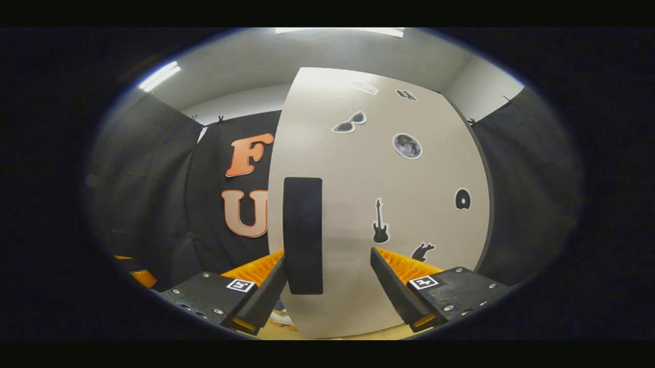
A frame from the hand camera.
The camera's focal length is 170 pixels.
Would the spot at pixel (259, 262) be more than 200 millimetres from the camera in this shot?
no
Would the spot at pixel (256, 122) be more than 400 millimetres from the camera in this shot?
yes
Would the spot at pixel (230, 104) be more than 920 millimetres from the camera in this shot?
yes
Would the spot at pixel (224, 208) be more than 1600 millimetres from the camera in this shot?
no
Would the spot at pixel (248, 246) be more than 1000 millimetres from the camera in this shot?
no
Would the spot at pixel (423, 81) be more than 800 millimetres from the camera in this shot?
yes
